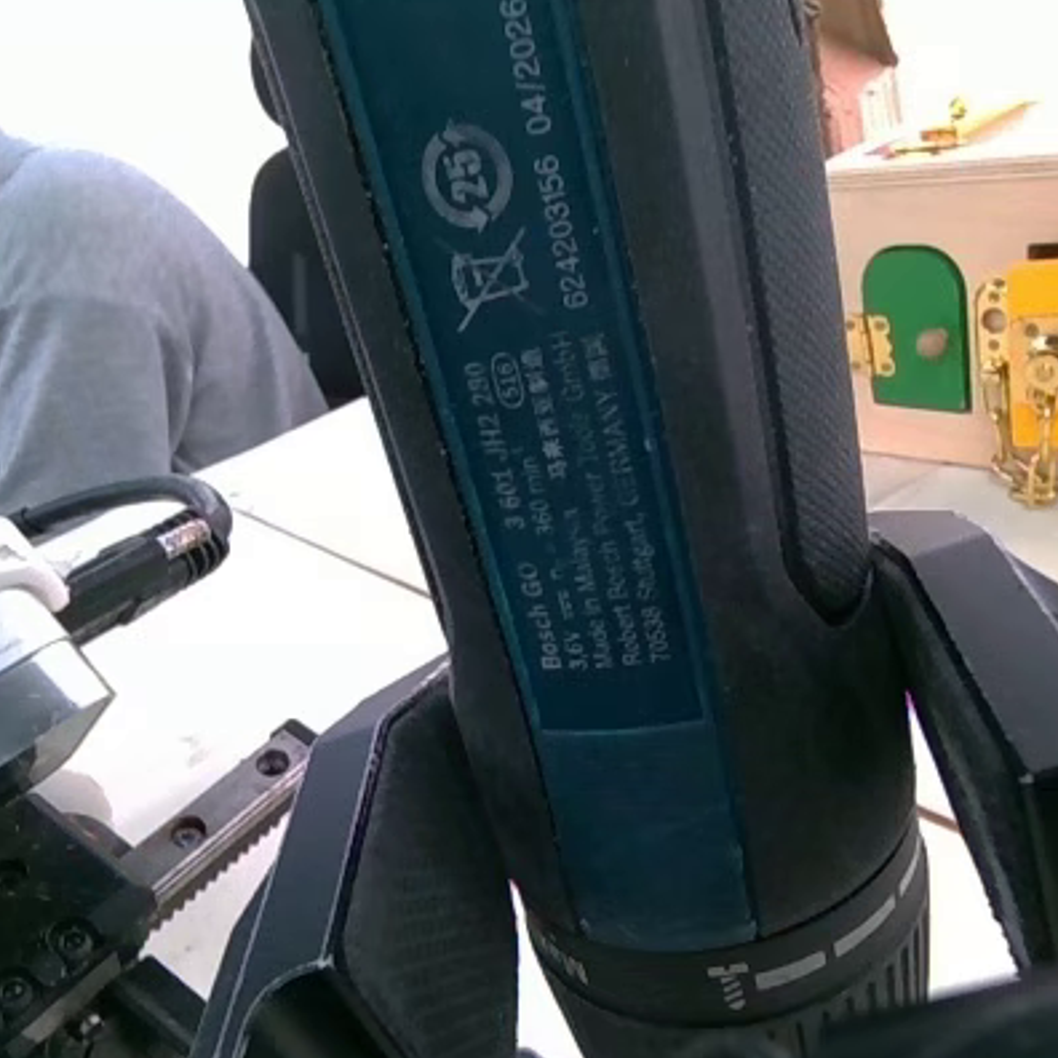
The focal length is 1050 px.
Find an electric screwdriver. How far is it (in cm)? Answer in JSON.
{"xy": [559, 161], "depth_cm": 6.2}
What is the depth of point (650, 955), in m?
0.085
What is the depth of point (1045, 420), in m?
0.374
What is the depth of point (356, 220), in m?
0.066
